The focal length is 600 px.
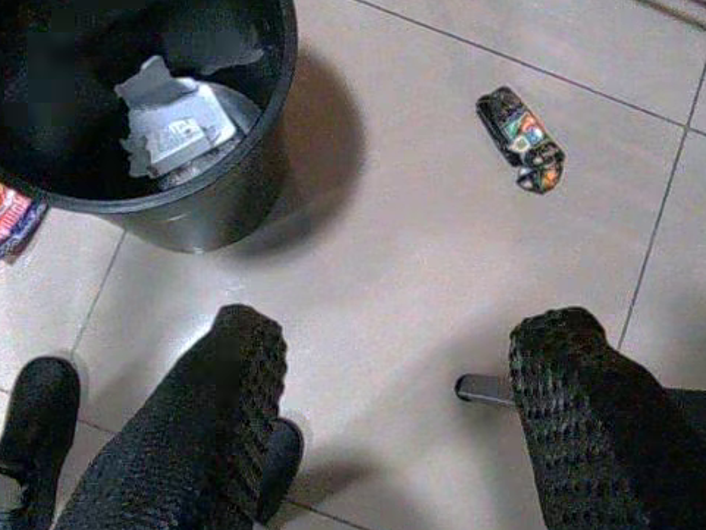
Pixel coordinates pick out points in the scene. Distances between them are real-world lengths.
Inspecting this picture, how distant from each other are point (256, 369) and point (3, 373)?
2.093 ft

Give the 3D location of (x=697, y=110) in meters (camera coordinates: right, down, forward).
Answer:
(0.393, -0.175, 0.671)

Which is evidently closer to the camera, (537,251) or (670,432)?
(670,432)

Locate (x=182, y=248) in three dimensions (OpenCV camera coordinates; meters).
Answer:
(-0.173, -0.016, 0.603)

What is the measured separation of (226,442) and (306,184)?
23.57 inches

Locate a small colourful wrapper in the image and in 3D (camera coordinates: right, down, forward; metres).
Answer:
(520,141), at (0.185, -0.136, 0.656)

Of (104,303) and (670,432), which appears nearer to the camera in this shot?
(670,432)

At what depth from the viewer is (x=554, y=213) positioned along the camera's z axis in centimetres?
64.9

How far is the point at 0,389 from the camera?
0.606 meters

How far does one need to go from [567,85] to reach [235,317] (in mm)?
663

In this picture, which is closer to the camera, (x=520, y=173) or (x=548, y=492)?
(x=548, y=492)

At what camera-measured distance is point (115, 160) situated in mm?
628

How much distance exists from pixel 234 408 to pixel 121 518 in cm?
1.7

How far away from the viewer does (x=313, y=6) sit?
685 millimetres

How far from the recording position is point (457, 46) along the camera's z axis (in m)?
0.676

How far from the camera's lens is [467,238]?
2.110 ft

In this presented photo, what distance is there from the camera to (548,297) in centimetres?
63.5

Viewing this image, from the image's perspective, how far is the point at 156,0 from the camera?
53.8cm
